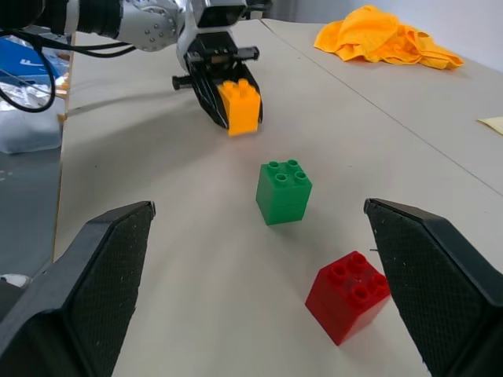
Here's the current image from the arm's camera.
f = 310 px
[request] A gripper starting at the camera moves straight at a fixed speed. Which of the small yellow-orange studded plastic block seen at column 240, row 97 or the red cube seen at column 350, row 292 takes less time to reach?
[reply] the red cube
[request] Would the left-right distance between the red cube seen at column 350, row 292 and the small yellow-orange studded plastic block seen at column 240, row 97 start shrinking if the red cube seen at column 350, row 292 rolled toward the left of the picture?
[reply] yes
